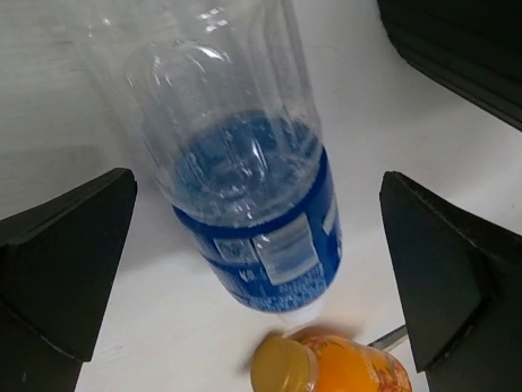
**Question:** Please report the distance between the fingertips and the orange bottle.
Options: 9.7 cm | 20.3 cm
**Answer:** 20.3 cm

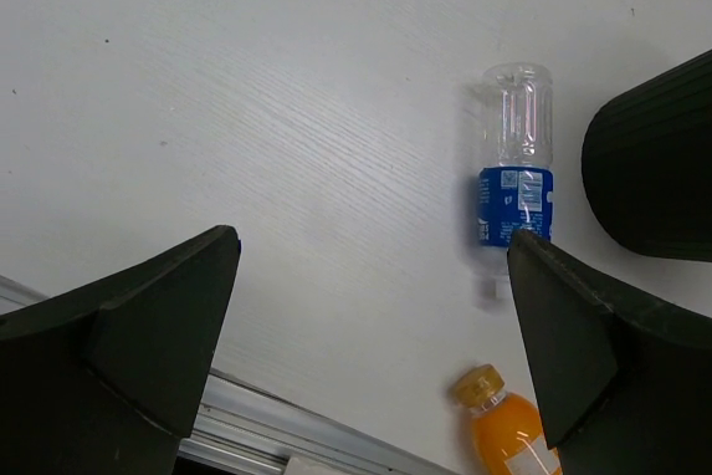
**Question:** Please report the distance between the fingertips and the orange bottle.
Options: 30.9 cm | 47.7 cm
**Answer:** 30.9 cm

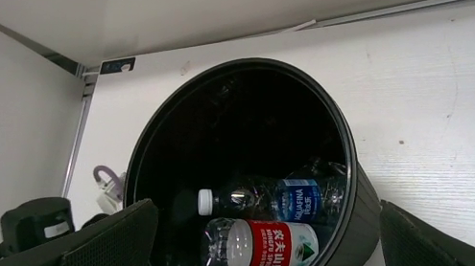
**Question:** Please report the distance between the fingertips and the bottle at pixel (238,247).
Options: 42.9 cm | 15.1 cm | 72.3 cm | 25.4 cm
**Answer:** 25.4 cm

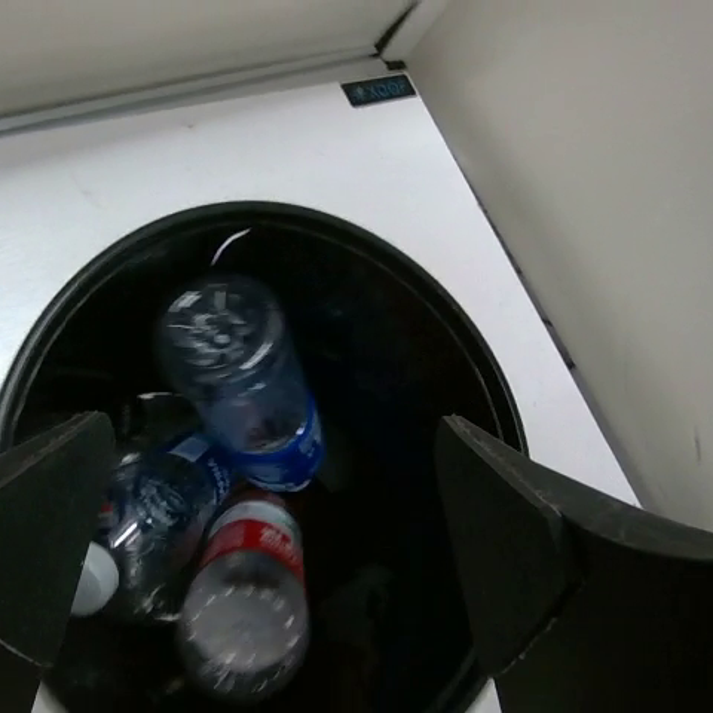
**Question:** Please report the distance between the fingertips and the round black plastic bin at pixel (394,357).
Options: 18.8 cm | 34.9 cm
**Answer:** 18.8 cm

